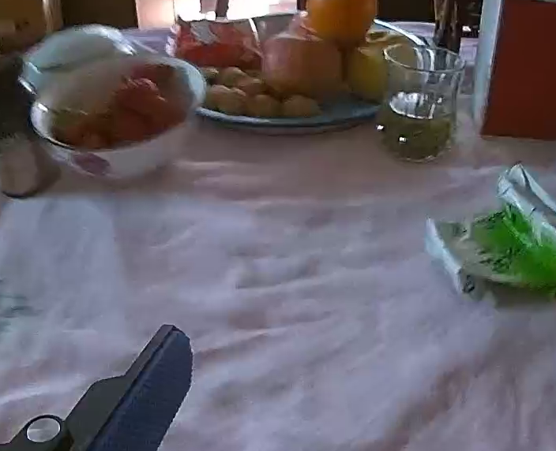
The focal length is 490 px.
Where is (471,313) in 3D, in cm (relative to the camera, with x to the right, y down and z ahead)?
(11.2, 5.3, 26.5)

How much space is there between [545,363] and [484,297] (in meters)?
0.057

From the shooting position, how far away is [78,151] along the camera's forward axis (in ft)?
1.104

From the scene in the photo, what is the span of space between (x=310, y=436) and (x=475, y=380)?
91 millimetres

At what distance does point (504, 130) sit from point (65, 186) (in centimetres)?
40.1

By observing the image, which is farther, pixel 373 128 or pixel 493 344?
pixel 373 128

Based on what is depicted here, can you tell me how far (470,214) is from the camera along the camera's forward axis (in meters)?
0.333

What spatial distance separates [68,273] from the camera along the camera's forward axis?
1.034 feet

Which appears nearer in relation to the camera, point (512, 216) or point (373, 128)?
point (512, 216)

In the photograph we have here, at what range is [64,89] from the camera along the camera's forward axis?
1.286 feet

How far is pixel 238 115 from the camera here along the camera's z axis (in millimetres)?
441

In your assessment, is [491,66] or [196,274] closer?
[196,274]

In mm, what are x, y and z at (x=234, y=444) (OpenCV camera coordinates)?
(-25, 106, 220)

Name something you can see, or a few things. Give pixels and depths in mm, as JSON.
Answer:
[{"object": "tablecloth", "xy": [298, 400], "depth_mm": 237}, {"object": "green wrapper", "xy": [509, 246], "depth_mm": 285}]

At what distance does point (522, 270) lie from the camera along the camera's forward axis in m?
0.259

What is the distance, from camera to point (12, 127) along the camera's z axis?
0.361 metres

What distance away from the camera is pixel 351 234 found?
0.328 metres

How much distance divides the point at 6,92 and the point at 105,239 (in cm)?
15.6
